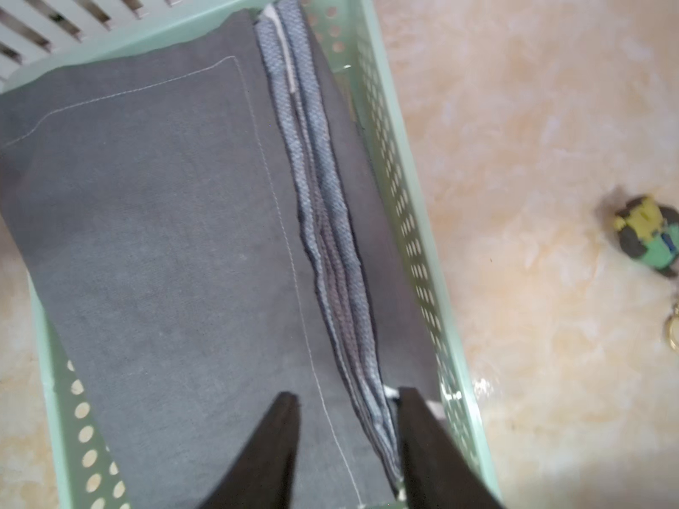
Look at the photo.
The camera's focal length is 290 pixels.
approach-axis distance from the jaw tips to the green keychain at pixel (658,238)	0.118 metres
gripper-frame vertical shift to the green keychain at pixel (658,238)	0.009 metres up
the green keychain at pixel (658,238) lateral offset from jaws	0.216 metres right
